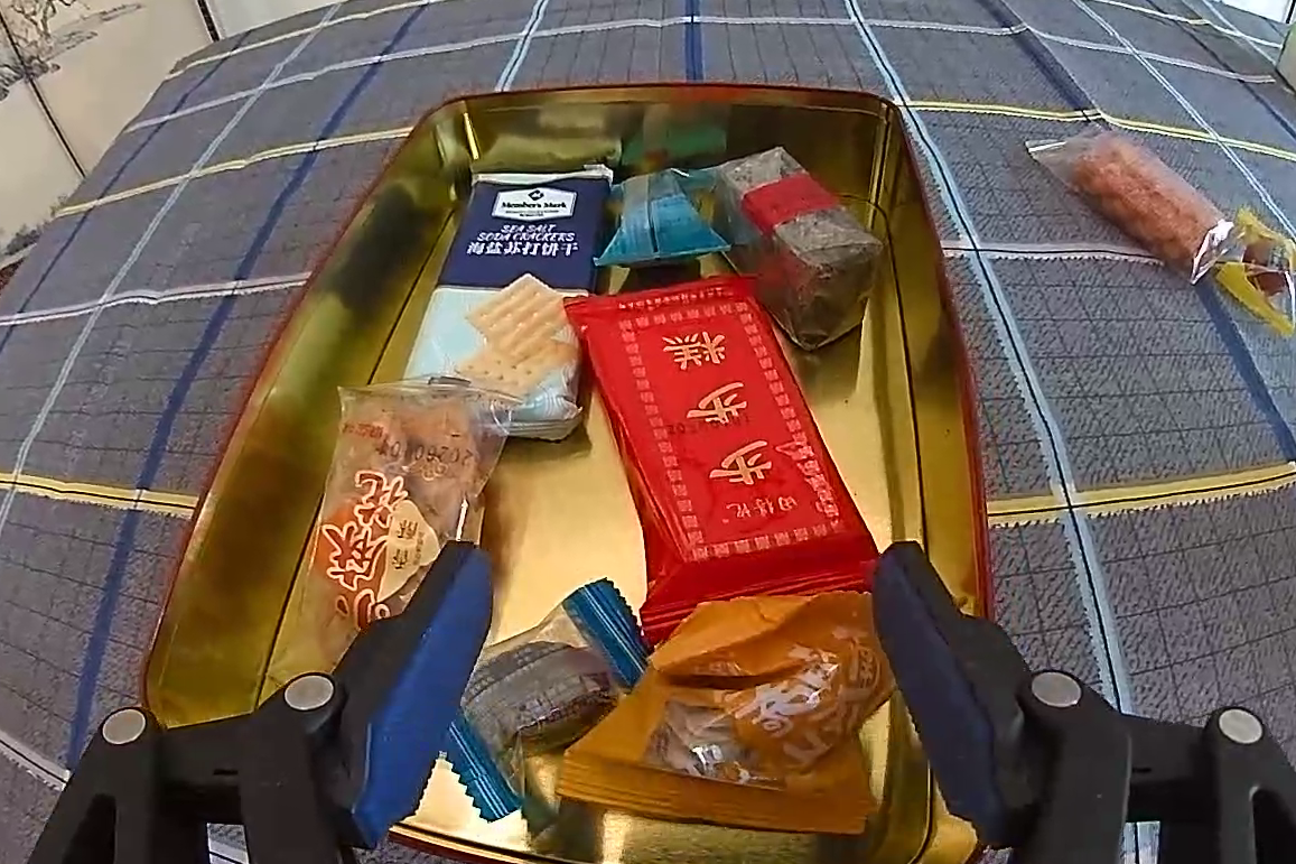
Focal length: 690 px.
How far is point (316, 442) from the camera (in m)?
0.19
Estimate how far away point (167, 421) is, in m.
0.21
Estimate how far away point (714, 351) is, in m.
0.20
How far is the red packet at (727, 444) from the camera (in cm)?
18.4
